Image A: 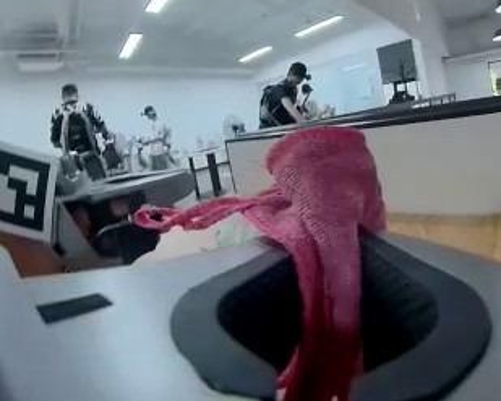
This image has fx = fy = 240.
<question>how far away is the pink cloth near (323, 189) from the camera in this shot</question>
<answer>0.3 feet.</answer>
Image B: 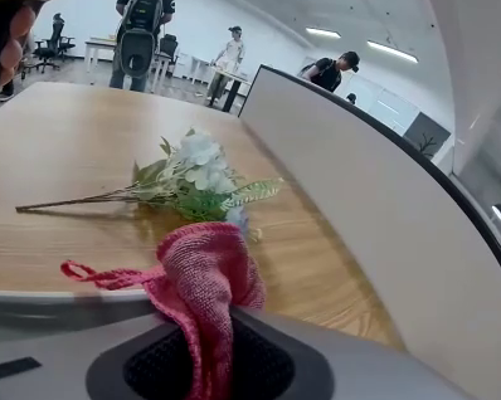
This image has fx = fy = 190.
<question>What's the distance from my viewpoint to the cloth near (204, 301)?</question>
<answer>0.3 feet.</answer>
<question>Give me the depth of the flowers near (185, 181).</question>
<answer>0.8 feet.</answer>
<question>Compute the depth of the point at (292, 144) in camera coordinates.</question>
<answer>2.0 feet.</answer>
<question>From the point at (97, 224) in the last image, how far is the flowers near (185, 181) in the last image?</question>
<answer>0.4 feet.</answer>
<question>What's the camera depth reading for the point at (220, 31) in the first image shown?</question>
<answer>15.7 feet.</answer>
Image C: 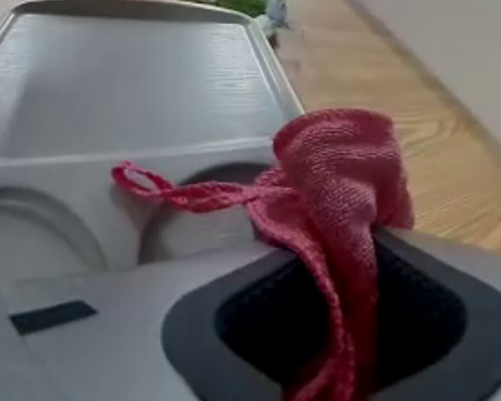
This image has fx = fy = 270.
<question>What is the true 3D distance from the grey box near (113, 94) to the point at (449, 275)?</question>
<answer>0.6 feet.</answer>
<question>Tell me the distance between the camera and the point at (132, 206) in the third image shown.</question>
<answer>0.4 feet.</answer>
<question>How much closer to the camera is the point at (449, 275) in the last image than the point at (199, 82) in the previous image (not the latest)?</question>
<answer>15.0 feet.</answer>
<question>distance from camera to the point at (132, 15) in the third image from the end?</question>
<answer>12.6 feet.</answer>
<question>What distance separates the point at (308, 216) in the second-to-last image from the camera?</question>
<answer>1.5 feet.</answer>
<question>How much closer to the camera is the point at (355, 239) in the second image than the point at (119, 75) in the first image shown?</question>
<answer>16.8 feet.</answer>
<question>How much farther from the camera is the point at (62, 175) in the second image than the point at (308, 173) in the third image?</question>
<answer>0.3 feet.</answer>
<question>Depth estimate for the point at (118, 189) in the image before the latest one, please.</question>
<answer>0.8 feet.</answer>
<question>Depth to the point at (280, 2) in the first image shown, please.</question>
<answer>11.8 feet.</answer>
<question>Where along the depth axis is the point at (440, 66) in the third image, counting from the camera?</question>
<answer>1.3 feet.</answer>
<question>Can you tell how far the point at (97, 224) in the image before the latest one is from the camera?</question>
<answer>0.6 feet.</answer>
